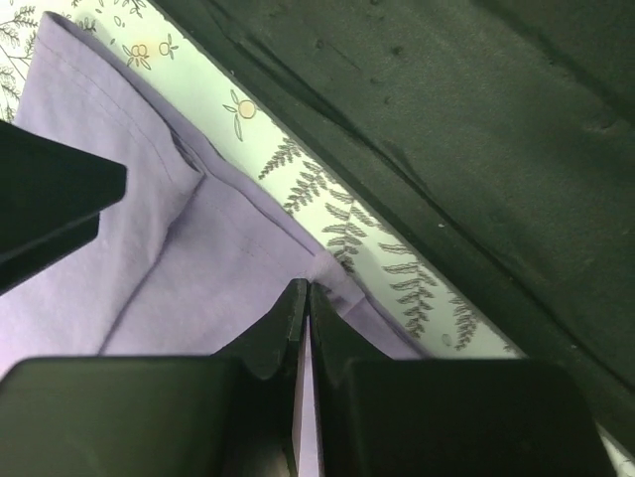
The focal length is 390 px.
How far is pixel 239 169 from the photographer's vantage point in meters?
0.176

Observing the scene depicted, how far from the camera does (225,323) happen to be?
0.620 feet

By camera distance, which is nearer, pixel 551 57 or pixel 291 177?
pixel 551 57

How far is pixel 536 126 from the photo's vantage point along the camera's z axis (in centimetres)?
13.7

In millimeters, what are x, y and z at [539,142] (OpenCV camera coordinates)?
(82, -35, 137)

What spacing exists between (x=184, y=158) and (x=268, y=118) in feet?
0.147

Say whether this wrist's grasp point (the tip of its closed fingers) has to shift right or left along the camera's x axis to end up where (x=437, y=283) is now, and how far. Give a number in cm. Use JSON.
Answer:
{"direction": "right", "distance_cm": 5.2}

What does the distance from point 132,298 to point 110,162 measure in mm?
101

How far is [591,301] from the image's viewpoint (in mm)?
139

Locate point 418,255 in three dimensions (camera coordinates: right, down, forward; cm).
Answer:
(4.4, 0.6, 15.7)

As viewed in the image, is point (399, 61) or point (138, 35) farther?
point (138, 35)

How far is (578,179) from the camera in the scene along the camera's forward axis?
0.443 ft

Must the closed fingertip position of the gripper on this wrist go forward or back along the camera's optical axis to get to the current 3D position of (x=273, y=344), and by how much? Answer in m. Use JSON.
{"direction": "back", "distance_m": 0.064}

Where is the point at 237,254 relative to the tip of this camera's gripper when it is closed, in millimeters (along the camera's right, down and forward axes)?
(-32, -12, 32)

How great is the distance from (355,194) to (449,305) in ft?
0.192

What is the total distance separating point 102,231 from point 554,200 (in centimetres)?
20.8

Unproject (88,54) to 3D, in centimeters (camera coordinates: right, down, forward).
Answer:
(-11.1, -9.5, 19.4)

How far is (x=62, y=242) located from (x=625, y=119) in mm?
200

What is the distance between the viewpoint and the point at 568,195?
0.137 metres

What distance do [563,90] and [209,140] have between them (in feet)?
0.464

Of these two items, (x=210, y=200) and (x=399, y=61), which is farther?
(x=210, y=200)

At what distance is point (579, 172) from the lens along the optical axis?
0.134 meters

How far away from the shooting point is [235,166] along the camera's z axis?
17.6cm

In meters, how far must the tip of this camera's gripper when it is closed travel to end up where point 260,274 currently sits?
0.037

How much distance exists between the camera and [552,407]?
31 millimetres
